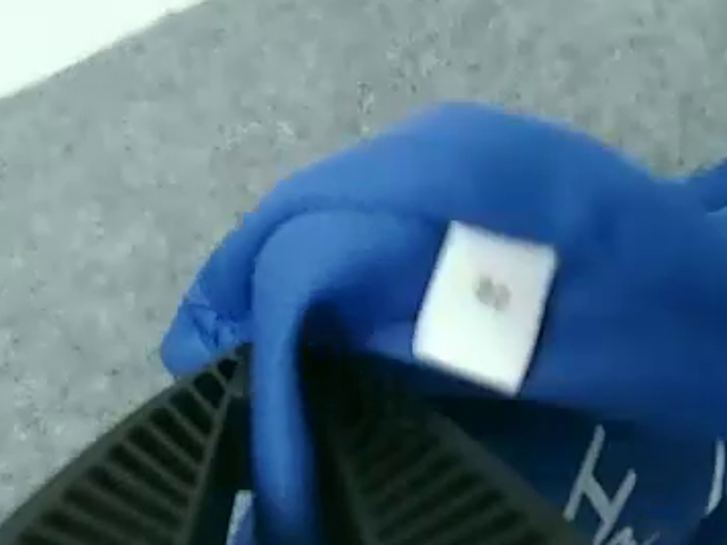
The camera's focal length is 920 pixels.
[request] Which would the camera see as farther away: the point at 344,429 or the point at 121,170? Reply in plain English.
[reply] The point at 121,170 is the farther one.
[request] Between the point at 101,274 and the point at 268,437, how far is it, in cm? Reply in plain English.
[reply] 24.8 centimeters or so.
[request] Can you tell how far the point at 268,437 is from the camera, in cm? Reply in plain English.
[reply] The depth is 11.8 centimeters.
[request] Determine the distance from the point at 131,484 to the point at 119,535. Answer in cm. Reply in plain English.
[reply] My estimate is 0.7 centimeters.
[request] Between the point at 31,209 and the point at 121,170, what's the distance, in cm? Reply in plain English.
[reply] ~4.1 centimeters
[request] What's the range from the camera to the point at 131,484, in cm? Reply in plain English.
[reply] 10.0 centimeters from the camera.
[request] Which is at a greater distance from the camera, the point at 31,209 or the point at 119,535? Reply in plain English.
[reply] The point at 31,209, it's more distant.
